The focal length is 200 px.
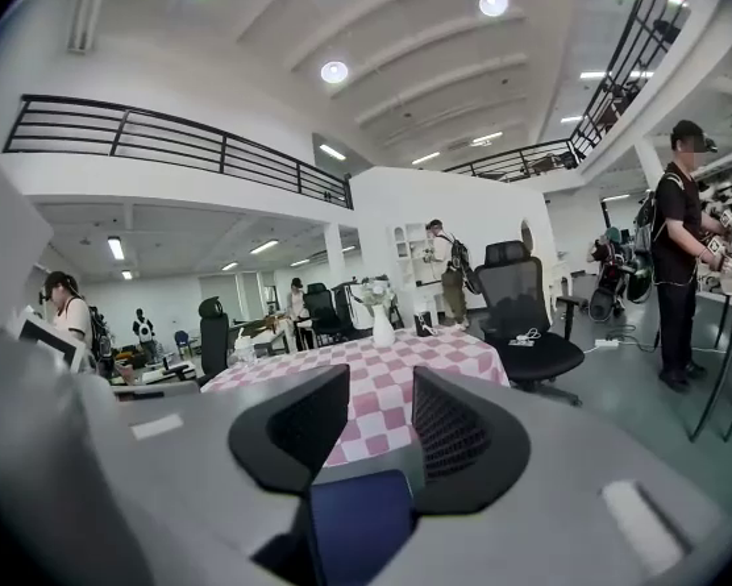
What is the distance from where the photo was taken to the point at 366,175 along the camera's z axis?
3.940 m

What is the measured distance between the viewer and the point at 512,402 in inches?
2.43

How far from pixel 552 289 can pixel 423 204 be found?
8.557ft

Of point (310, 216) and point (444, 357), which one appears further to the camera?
point (310, 216)

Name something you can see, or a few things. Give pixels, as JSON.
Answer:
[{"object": "seat", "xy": [362, 523]}]

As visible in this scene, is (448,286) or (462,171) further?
(462,171)

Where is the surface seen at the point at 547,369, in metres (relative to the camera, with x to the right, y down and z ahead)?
(0.954, 0.436, 0.803)

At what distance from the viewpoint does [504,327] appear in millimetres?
1239

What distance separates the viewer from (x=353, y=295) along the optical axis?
3.283m

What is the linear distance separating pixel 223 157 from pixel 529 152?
6.648 meters

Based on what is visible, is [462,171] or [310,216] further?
[462,171]

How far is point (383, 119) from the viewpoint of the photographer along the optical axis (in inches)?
175.66

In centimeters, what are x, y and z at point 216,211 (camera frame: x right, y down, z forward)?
(-246.0, -126.8, 266.7)

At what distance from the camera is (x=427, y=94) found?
354.7 cm

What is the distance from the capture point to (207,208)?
7.037ft

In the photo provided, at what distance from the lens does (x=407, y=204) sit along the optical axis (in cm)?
343.0

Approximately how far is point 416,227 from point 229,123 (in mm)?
3756

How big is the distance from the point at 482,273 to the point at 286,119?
15.630ft
